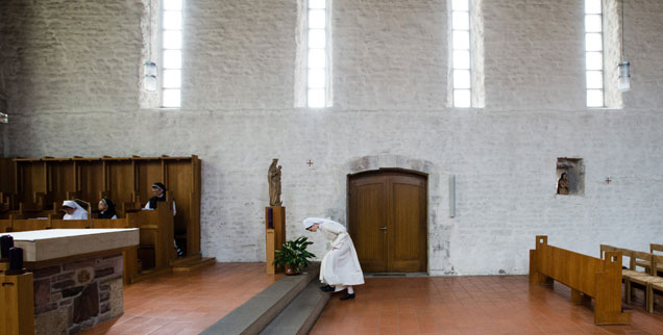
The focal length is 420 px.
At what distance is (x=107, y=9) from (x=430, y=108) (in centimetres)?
718

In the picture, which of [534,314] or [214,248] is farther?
[214,248]

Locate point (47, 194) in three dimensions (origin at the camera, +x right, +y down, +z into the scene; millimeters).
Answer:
(-5631, 527, 8289)

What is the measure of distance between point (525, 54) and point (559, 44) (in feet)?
2.43

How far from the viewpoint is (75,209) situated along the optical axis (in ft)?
24.2

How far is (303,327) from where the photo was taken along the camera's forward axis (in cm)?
503

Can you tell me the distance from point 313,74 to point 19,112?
6.34 m

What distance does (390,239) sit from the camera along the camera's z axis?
29.1ft

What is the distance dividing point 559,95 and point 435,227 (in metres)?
3.85

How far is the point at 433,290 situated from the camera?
7387 mm

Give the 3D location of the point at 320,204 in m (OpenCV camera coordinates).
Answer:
(-0.23, 0.77, 8.70)

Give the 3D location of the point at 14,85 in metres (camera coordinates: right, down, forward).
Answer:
(-6.81, -1.76, 8.97)

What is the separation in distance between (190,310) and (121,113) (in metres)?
5.57

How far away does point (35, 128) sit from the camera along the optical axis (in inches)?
351

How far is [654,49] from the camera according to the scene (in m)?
8.88

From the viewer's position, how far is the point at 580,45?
349 inches

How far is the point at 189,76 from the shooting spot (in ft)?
29.2

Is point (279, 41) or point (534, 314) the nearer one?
point (534, 314)

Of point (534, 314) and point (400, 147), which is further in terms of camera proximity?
point (400, 147)

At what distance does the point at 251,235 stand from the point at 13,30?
679 centimetres

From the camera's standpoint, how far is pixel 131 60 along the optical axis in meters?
8.94
